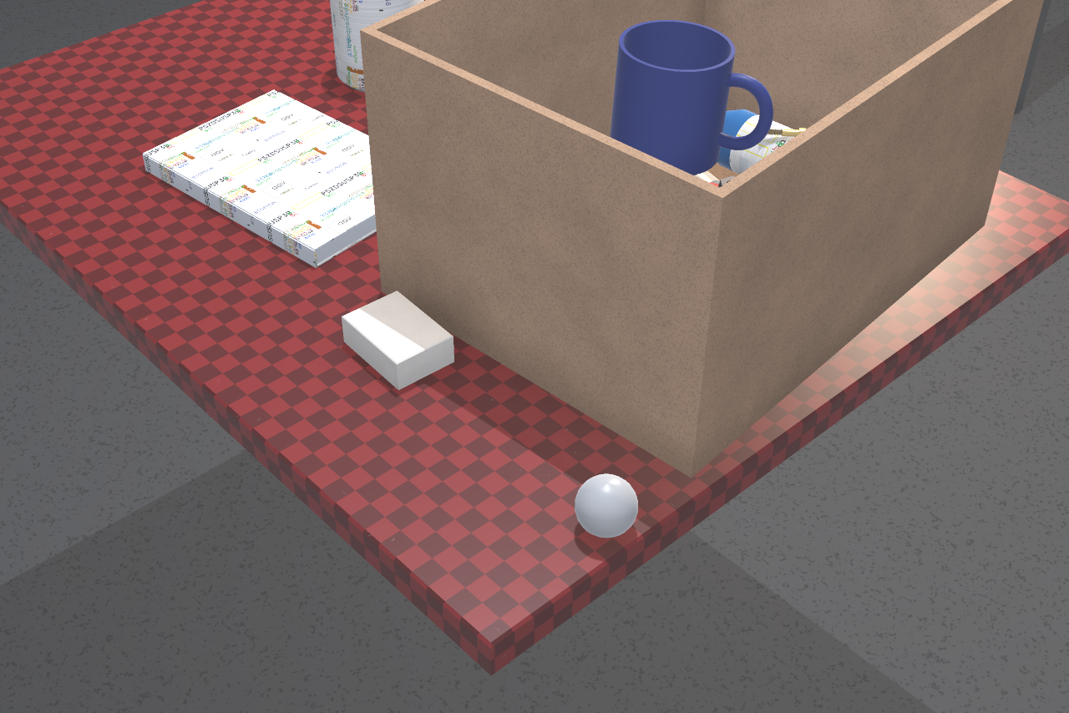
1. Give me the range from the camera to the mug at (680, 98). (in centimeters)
96.6 cm.
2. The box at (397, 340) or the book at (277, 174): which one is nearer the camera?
The box.
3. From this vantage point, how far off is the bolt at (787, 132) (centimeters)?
112.3 cm.
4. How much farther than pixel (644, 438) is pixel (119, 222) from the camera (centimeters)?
20.9 cm.
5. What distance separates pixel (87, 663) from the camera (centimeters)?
166.1 cm.
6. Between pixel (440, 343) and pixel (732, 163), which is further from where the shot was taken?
Pixel (732, 163).
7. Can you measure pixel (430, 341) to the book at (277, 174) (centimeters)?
27.2 cm.
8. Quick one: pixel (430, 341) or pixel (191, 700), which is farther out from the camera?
Pixel (191, 700).
